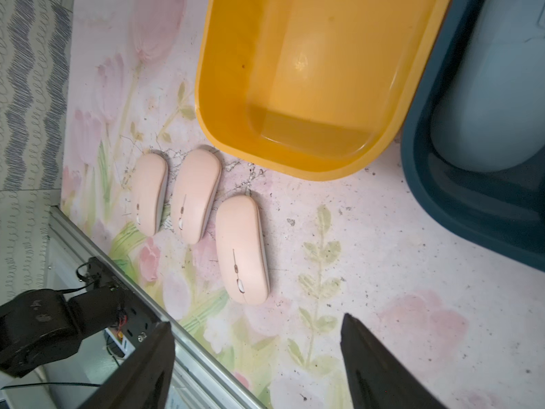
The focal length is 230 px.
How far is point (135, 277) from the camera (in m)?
0.384
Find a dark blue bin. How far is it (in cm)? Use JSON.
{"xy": [490, 207], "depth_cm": 15.4}
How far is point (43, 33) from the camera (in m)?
0.435
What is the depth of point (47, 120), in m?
0.483
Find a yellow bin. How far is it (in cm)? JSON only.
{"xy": [310, 70], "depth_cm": 21.2}
